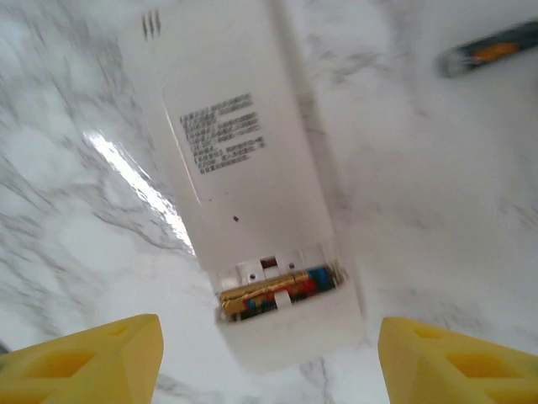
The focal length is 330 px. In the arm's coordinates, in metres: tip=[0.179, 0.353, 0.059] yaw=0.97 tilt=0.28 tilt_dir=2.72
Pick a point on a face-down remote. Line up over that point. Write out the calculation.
Face-down remote: at (243, 160)
Where the gripper would land: (275, 288)
Gap right in the picture ≈ -0.011 m
Gap up in the picture ≈ 0.048 m
Picture right, in the arm's axes = (cos(yaw), sin(yaw)) = (cos(0.97), sin(0.97)) = (0.565, 0.825)
Picture up, in the arm's axes = (-sin(yaw), cos(yaw)) = (-0.825, 0.565)
Move = gap right × picture right + gap up × picture up = -0.011 × (0.565, 0.825) + 0.048 × (-0.825, 0.565) = (-0.046, 0.018) m
Target = tip + move = (0.179, 0.353) + (-0.046, 0.018) = (0.133, 0.371) m
Length of the move = √((-0.046)² + 0.018²) = 0.049 m
Already lined up (within 0.02 m)? 0.049 ≥ 0.02, so no
